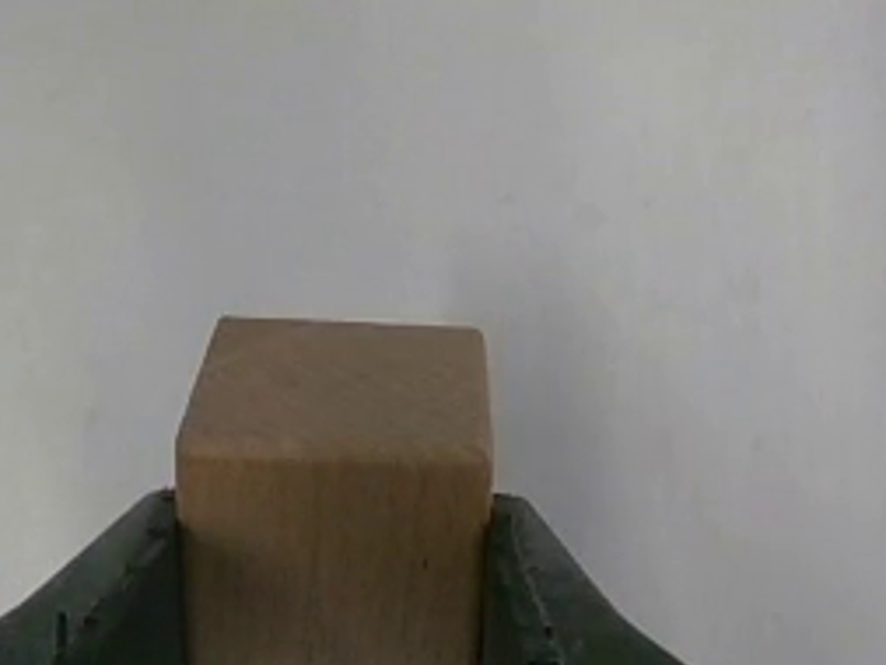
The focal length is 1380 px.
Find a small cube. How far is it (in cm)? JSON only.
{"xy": [330, 439], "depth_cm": 12.8}
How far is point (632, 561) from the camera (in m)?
0.239
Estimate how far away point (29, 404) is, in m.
0.232
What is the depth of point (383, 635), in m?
0.134
